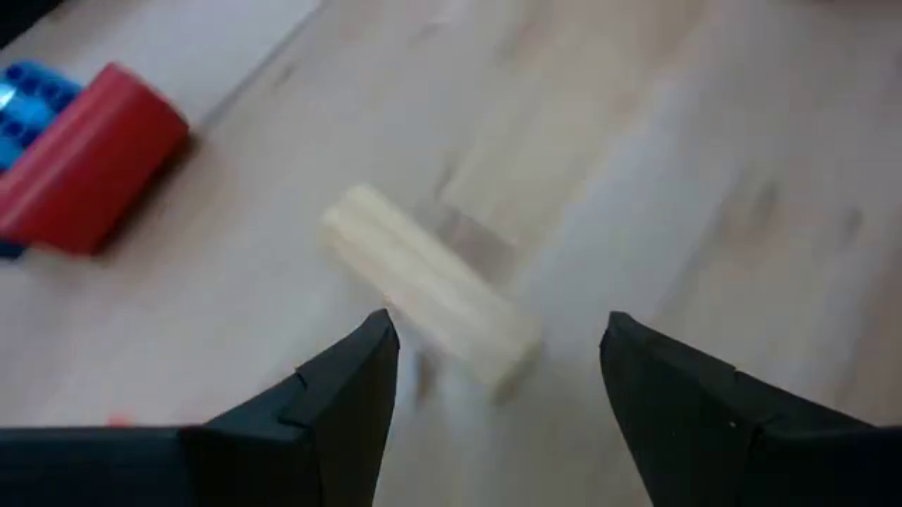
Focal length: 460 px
Tap the tan bar-shaped block seen at (429,289) on its side nearest the red block seen at (89,158). Does it scoot right or left as the camera sees it?
right
Which side of the red block seen at (89,158) do I put my fingers on to slide it closer to the gripper, left or right, in the camera view?
left
Measuring distance in pixels from the image's bottom edge, which of the tan bar-shaped block seen at (429,289) or the red block seen at (89,158) is farther?
the red block
